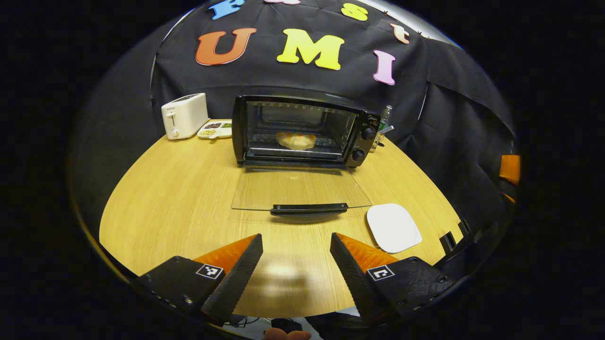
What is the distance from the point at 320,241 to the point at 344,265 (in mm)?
132

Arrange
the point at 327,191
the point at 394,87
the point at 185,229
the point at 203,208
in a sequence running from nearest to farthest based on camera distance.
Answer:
the point at 185,229
the point at 203,208
the point at 327,191
the point at 394,87

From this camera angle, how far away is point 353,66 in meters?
0.573

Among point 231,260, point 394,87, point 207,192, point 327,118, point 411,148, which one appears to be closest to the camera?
point 231,260

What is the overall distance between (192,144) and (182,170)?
148mm

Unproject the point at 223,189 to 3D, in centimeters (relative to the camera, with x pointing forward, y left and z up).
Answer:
(27.4, 15.6, -3.6)

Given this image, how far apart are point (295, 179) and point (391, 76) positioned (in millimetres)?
892

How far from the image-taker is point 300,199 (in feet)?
0.948

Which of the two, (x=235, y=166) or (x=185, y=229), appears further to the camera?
(x=235, y=166)

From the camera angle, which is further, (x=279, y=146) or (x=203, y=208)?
(x=279, y=146)

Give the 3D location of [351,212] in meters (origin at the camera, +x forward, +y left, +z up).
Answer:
(0.280, -0.101, -0.089)

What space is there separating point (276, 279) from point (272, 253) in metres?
0.047

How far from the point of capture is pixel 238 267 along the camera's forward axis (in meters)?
0.078

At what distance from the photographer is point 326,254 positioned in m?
0.203

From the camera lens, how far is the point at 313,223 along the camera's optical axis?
0.250 meters

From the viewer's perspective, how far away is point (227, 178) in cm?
29.9

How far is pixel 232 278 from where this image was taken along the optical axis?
0.212 feet

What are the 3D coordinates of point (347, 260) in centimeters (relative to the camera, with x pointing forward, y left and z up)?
(9.3, -3.5, -7.6)

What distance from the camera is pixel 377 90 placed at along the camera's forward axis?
0.663 metres

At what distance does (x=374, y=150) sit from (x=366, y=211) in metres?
0.321

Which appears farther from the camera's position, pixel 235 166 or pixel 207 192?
pixel 235 166

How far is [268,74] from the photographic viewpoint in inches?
22.14

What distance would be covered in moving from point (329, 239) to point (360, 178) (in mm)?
215
